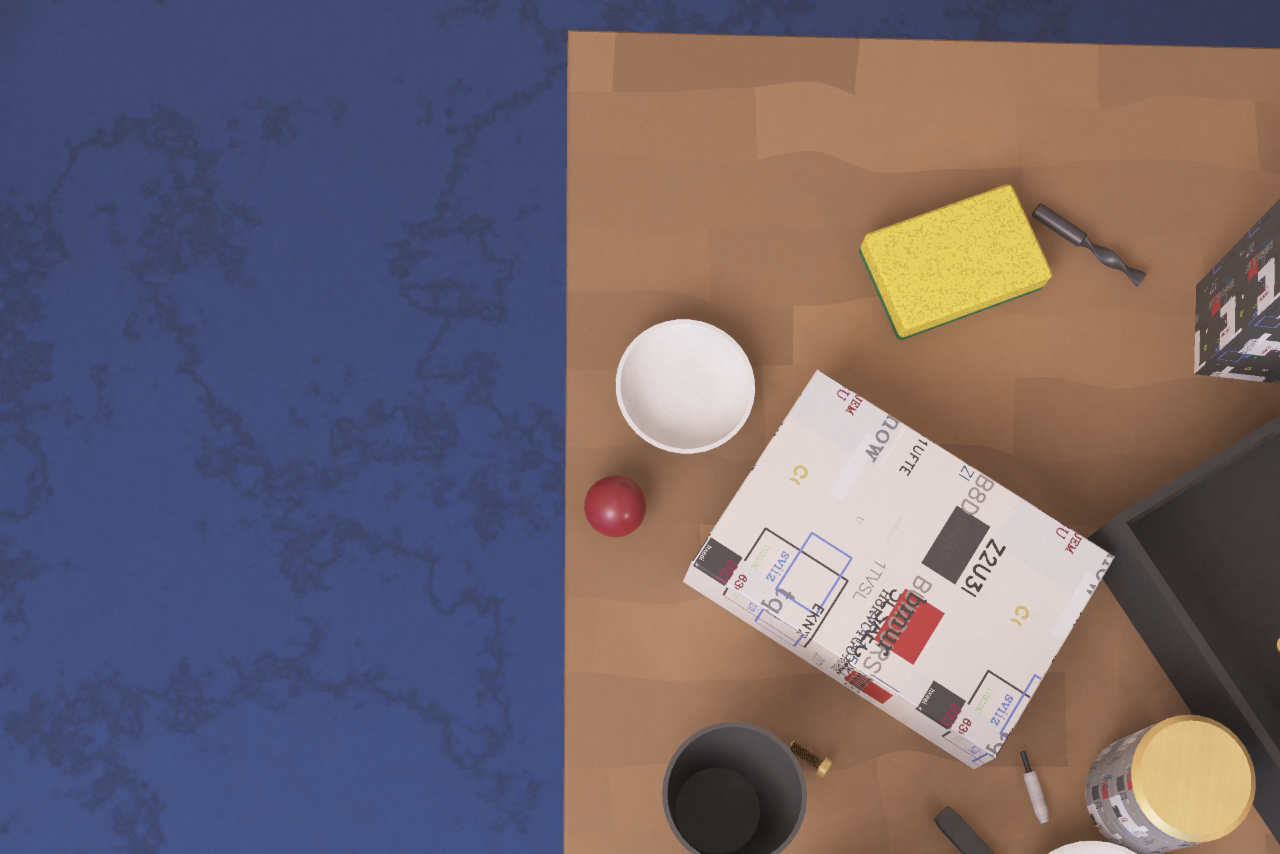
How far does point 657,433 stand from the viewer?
138.6 cm

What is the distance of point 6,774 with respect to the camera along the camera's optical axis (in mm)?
2144

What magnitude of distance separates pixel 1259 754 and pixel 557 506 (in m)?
1.06

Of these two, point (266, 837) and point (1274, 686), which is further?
point (266, 837)

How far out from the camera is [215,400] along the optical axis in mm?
2261

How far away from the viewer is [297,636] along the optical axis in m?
2.20

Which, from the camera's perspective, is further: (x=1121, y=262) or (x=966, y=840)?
(x=1121, y=262)

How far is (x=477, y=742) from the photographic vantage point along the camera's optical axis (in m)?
2.18

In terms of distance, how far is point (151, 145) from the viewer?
2.33 meters

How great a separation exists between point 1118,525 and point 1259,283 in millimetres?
172

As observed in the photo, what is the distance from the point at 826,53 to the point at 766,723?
46.5 cm

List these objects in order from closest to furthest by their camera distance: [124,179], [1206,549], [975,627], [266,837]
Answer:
[975,627] < [1206,549] < [266,837] < [124,179]

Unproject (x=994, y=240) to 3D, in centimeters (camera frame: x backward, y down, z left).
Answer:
(-141.8, -12.4, -23.5)

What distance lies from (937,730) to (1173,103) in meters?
0.48

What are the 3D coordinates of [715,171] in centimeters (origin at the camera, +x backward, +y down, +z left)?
(-144.7, -17.3, -5.1)

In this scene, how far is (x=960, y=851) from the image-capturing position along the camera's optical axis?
4.377ft

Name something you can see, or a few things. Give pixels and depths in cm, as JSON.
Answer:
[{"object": "box", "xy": [899, 570], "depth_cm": 131.6}, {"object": "ball", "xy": [615, 506], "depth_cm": 134.0}]

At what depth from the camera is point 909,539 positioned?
1322 mm
